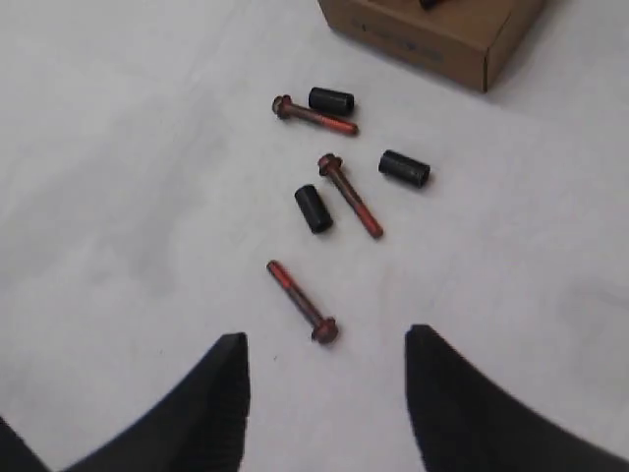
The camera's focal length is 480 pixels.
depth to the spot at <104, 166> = 44.7 cm
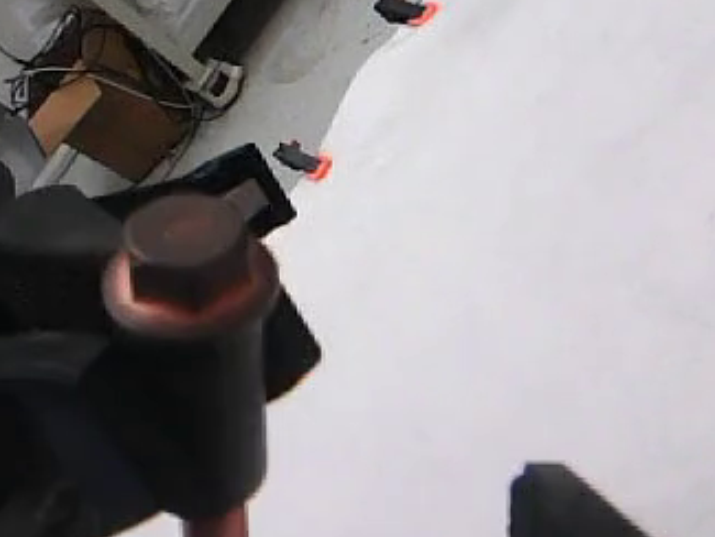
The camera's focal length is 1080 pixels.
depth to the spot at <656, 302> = 47.9 cm
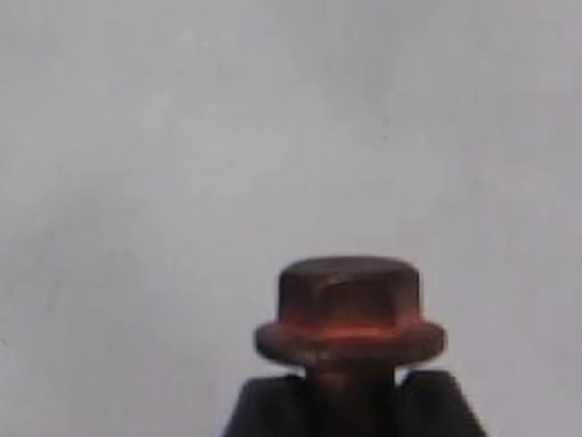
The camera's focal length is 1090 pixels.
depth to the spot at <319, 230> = 31.3 cm
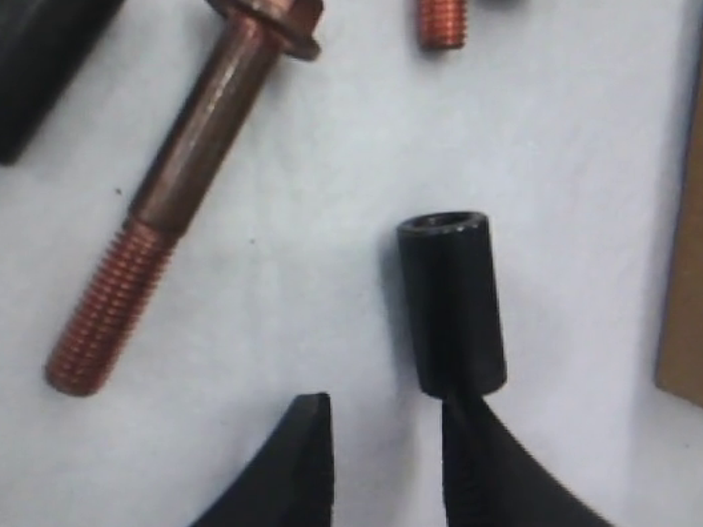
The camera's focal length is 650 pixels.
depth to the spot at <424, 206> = 13.2 cm
